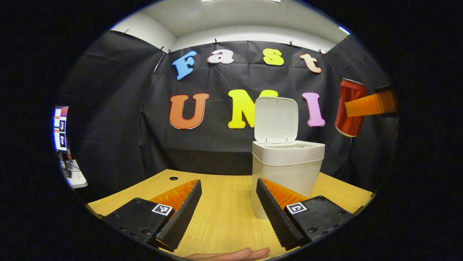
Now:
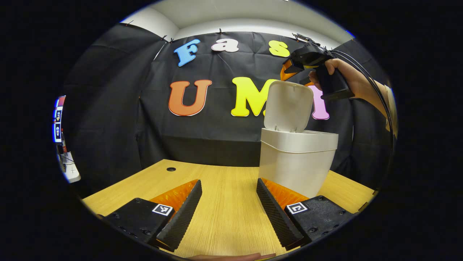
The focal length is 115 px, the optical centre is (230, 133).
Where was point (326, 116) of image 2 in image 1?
[322, 123]
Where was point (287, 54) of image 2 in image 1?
[281, 62]
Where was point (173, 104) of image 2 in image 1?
[173, 118]
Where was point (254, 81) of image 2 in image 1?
[249, 92]
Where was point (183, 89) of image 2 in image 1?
[182, 103]
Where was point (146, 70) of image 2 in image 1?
[146, 84]
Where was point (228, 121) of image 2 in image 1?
[225, 133]
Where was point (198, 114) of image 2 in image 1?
[198, 127]
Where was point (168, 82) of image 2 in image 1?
[168, 96]
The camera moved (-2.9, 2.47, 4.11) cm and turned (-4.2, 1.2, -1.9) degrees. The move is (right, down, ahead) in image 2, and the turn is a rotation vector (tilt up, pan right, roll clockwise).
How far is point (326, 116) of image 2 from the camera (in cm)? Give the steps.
Match in image 1: (322, 123)
Lens distortion: too large to triangulate
Depth ≈ 62.9 cm
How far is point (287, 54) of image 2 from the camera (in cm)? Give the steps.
Match in image 1: (281, 62)
Lens distortion: too large to triangulate
Depth ≈ 64.7 cm
